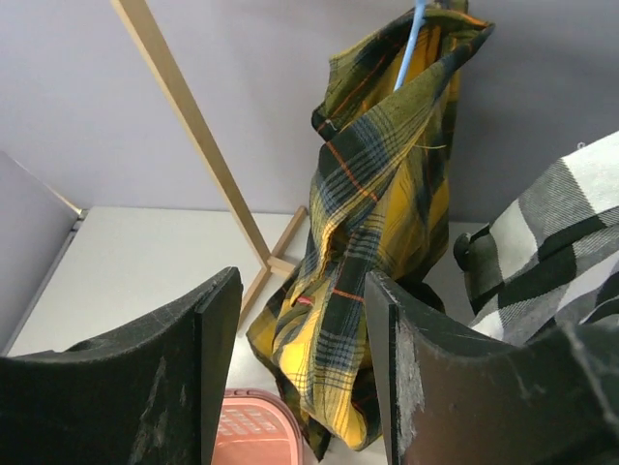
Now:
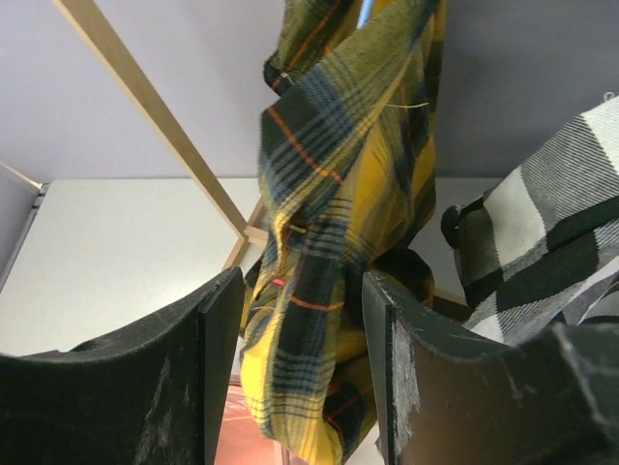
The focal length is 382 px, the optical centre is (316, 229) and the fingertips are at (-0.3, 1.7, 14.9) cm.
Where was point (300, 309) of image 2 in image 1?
[341, 298]
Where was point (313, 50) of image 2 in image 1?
[353, 103]
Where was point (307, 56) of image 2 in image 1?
[347, 107]
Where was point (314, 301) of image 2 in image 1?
[353, 292]
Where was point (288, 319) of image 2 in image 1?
[331, 306]
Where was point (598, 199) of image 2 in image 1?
[574, 220]
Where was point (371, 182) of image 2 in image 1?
[398, 208]
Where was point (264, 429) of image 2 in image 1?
[306, 397]
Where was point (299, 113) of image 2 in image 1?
[350, 147]
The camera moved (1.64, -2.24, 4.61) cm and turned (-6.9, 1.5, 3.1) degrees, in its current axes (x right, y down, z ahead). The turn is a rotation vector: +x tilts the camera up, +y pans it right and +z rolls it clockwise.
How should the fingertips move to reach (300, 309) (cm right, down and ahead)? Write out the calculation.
Match in image 1: (341, 298)
Lens distortion: small
Without the rotation = (341, 298) rotated by (6.9, -1.5, -3.1) degrees = (333, 250)
Disparity in y = 250 - 309 = -59 px
Pixels from centre = 250 - 229 = 21 px
Depth = (focal length * move down - pixels from centre * move ahead) / disparity = (382 * (-2.24) - 21 * 4.61) / (-59) = (-855.68 - 96.81) / (-59) = -952.49 / (-59) = 16.1 cm
Right of the camera = (x - centre x) * depth / focal length = (300 - 316) * 16.1 / 382 = -0.7 cm
Down from the camera = (y - centre y) * depth / focal length = (309 - 229) * 16.1 / 382 = 3.4 cm
Offset = (right, down, depth) - fingertips = (-0.7, 3.4, 16.1) - (-0.3, 1.7, 14.9) = (-0.4, 1.7, 1.2) cm
Is that point where the fingertips would close? no
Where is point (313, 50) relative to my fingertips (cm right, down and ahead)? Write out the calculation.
Match in image 1: (353, 103)
Lens distortion: small
Without the rotation = (353, 103) rotated by (6.9, -1.5, -3.1) degrees = (336, 48)
Disparity in x = 336 - 313 = 23 px
Pixels from centre = 336 - 316 = 20 px
Depth = (focal length * move right - pixels from centre * move ahead) / disparity = (382 * 1.64 - 20 * 4.61) / 23 = (626.48 - 92.2) / 23 = 534.28 / 23 = 23.2 cm
Right of the camera = (x - centre x) * depth / focal length = (313 - 316) * 23.2 / 382 = -0.2 cm
Down from the camera = (y - centre y) * depth / focal length = (50 - 229) * 23.2 / 382 = -10.9 cm
Offset = (right, down, depth) - fingertips = (-0.2, -10.9, 23.2) - (-0.3, 1.7, 14.9) = (0.1, -12.6, 8.3) cm
Is that point where the fingertips would close? no
